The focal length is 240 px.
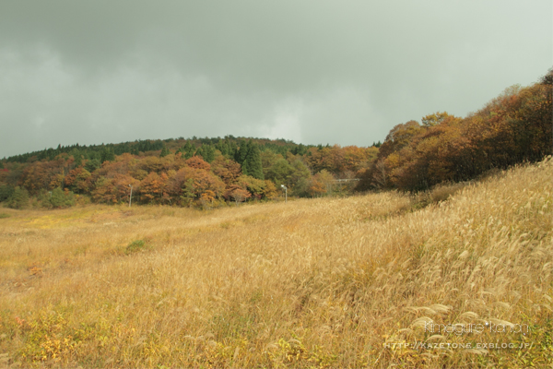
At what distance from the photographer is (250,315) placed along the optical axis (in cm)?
324

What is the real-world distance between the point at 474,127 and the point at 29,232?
4622 cm

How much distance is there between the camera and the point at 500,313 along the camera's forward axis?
2.53 metres

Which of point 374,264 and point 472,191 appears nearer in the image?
point 374,264

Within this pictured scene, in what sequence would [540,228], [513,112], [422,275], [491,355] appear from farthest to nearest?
[513,112]
[540,228]
[422,275]
[491,355]

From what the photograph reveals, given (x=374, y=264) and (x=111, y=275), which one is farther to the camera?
(x=111, y=275)

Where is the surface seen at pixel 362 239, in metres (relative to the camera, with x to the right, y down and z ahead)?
(1.72, 1.10, 4.78)

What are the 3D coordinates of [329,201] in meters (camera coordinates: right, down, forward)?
(4.27, 1.37, 19.23)

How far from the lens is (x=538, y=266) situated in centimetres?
334

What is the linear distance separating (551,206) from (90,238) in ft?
79.2

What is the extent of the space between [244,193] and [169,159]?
3380 cm

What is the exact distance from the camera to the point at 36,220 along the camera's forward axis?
136 ft

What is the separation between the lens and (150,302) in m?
3.76

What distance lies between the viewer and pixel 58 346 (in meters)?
2.97

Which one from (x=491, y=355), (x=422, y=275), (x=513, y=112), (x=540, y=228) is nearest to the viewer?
(x=491, y=355)

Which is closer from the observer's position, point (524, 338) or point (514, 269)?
point (524, 338)

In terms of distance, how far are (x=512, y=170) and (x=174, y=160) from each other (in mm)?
79426

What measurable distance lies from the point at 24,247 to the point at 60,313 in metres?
18.6

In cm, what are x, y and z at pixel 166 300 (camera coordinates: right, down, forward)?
(-171, 180, 371)

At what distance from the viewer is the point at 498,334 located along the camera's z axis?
2.35 m

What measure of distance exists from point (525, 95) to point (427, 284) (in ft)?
67.6

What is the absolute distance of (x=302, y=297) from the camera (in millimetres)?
3707

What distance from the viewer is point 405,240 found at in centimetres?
448
